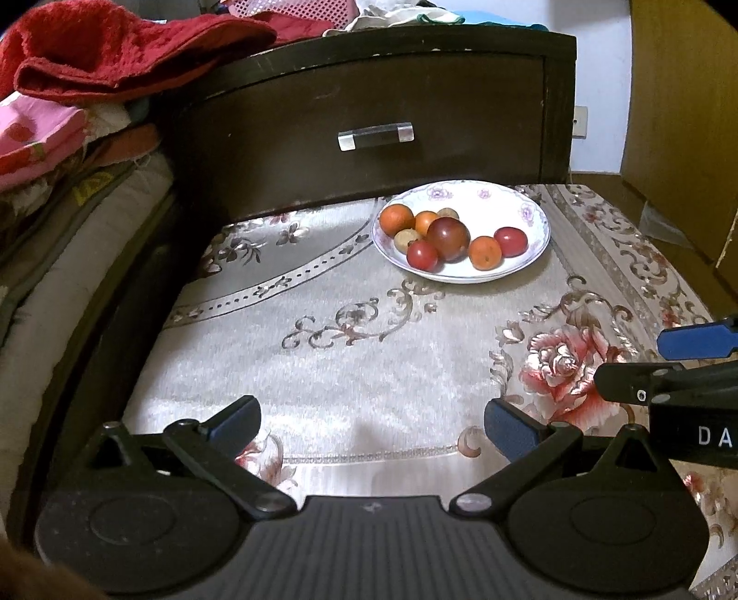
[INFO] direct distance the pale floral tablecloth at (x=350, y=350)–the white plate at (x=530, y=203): 10 inches
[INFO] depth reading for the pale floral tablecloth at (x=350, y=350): 11 inches
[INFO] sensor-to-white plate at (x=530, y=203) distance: 13 inches
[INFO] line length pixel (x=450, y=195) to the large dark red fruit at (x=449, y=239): 5 inches
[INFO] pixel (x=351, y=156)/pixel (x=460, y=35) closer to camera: Pixel (x=460, y=35)
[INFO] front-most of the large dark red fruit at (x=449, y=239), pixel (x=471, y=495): Pixel (x=471, y=495)
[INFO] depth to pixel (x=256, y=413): 5 inches
